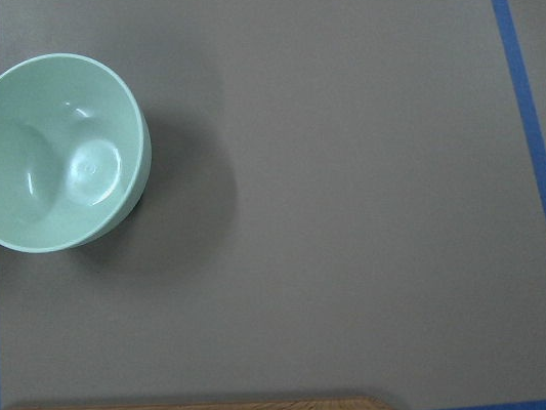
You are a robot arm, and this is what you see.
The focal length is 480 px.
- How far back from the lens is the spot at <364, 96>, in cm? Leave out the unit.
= 34
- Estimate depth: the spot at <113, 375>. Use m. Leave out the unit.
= 0.33
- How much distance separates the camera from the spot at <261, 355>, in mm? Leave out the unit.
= 319
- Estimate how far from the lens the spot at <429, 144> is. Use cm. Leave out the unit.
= 33
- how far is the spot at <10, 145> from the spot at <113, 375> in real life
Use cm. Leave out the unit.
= 18
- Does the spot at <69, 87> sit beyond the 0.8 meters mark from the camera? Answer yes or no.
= no
